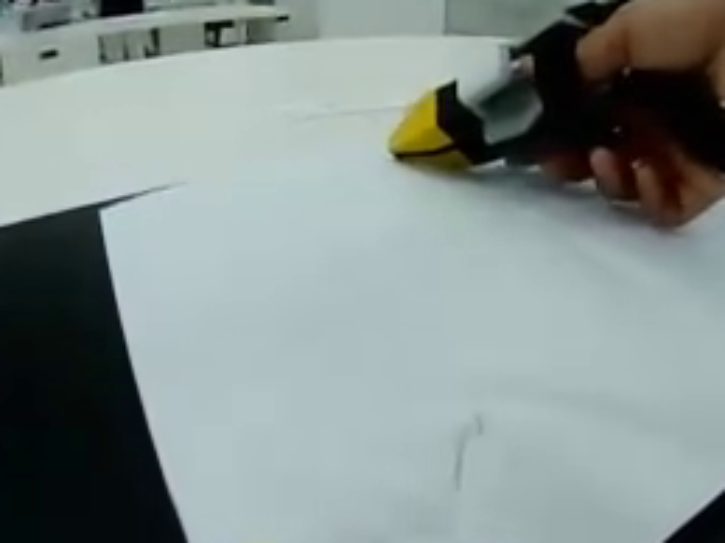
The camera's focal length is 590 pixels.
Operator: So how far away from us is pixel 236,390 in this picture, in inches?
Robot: I'd estimate 6.8 inches.
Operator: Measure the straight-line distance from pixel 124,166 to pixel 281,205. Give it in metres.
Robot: My estimate is 0.157 metres.
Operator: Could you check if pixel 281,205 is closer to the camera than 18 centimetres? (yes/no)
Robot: no
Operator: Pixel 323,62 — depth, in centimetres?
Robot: The depth is 77.8 centimetres.
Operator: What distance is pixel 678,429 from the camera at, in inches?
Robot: Depth: 5.8 inches.
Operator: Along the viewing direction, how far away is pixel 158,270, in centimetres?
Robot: Maybe 24.4 centimetres.
